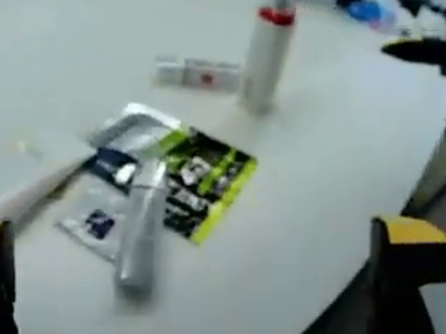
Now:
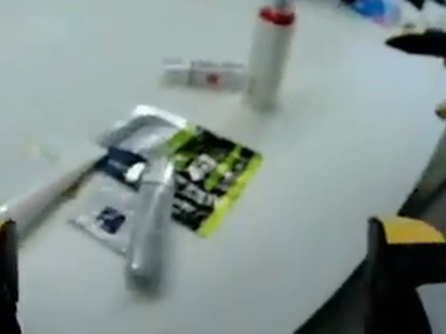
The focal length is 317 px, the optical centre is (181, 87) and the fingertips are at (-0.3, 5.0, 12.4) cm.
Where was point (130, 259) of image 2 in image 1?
[119, 267]
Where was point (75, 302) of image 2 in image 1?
[61, 311]
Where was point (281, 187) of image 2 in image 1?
[277, 192]
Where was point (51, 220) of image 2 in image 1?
[37, 222]
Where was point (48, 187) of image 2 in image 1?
[34, 186]
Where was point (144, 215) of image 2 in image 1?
[134, 220]
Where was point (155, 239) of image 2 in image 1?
[146, 246]
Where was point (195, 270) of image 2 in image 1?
[187, 279]
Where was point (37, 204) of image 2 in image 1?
[24, 203]
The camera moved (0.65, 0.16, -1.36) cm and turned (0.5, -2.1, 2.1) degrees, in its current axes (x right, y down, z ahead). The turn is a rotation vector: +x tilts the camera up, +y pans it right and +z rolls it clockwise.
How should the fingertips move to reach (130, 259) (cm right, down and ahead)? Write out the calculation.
Same point in image 1: (119, 267)
Lens distortion: too large to triangulate
Estimated depth ≈ 19.6 cm
Right of the camera ≈ -3.6 cm
Down from the camera ≈ 12.0 cm
Offset = (right, down, depth) − fingertips = (-3.6, 12.0, 19.6) − (-0.3, 5.0, 12.4) = (-3.3, 7.0, 7.2) cm
Is that point where the fingertips would close? no
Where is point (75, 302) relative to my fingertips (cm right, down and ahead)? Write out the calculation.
Same point in image 1: (61, 311)
Lens distortion: too large to triangulate
Estimated depth ≈ 18.2 cm
Right of the camera ≈ -7.8 cm
Down from the camera ≈ 15.7 cm
Offset = (right, down, depth) − fingertips = (-7.8, 15.7, 18.2) − (-0.3, 5.0, 12.4) = (-7.5, 10.7, 5.8) cm
Is that point where the fingertips would close? no
